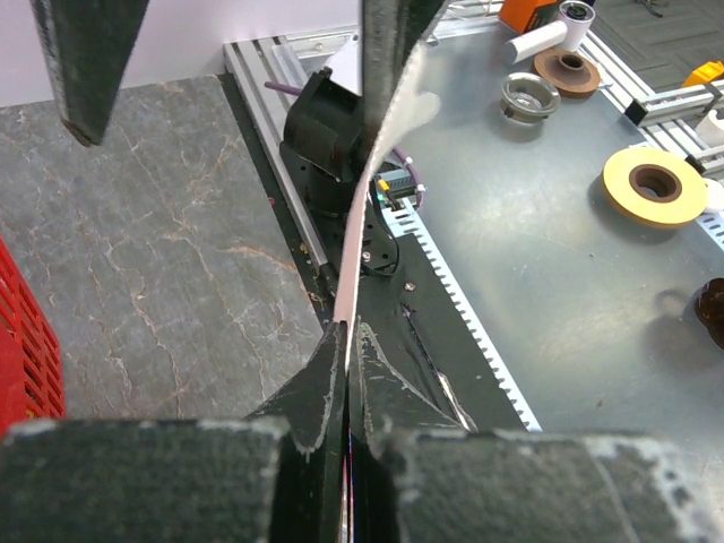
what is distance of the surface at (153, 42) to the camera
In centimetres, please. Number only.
63.2
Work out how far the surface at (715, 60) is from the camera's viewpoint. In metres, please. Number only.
2.324
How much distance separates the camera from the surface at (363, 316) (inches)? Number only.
18.8
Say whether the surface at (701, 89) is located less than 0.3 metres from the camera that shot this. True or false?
False
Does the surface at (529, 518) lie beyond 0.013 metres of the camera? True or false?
True
